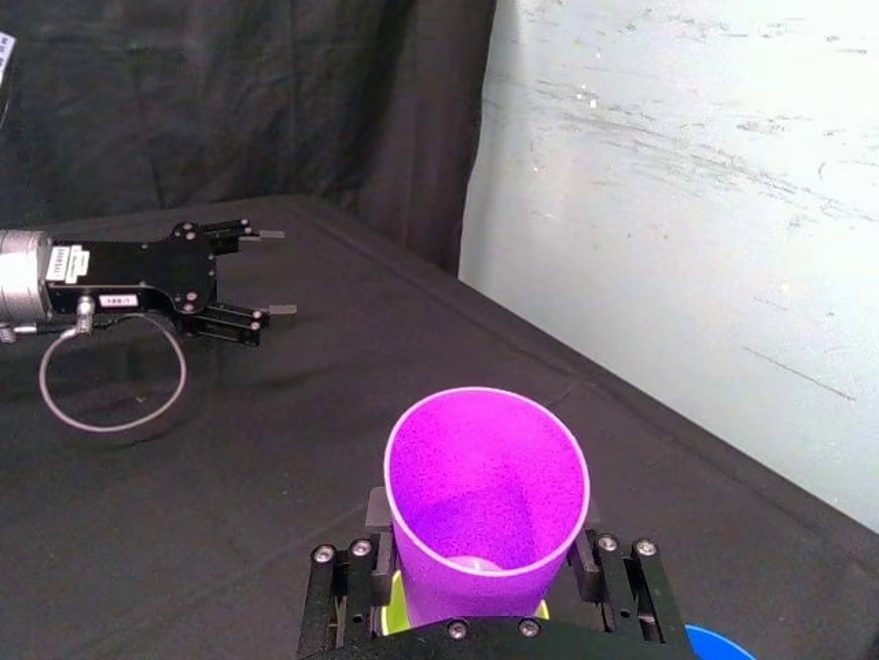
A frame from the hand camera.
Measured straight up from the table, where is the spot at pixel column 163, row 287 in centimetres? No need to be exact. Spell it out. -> Eleven centimetres.
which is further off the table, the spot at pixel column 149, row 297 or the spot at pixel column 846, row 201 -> The spot at pixel column 846, row 201.
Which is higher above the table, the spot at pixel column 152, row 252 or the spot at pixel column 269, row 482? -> The spot at pixel column 152, row 252.
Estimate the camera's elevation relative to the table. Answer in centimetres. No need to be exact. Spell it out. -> Twenty-eight centimetres.
